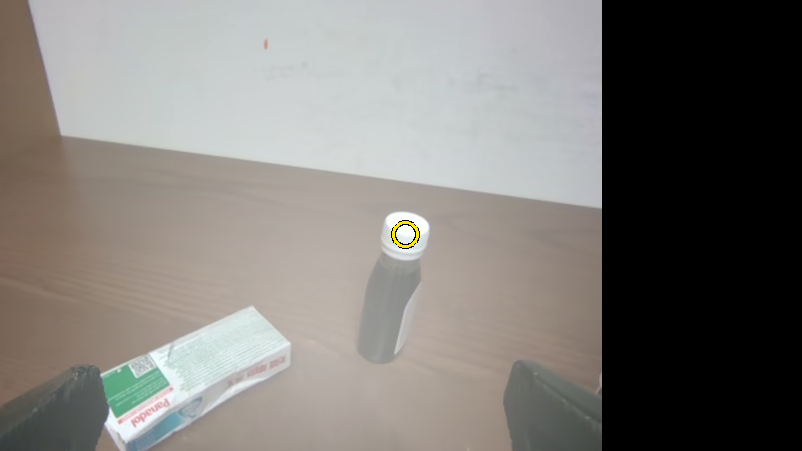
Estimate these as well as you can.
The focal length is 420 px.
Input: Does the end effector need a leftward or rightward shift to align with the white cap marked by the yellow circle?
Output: right
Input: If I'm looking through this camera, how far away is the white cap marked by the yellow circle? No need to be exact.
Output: 0.27 meters
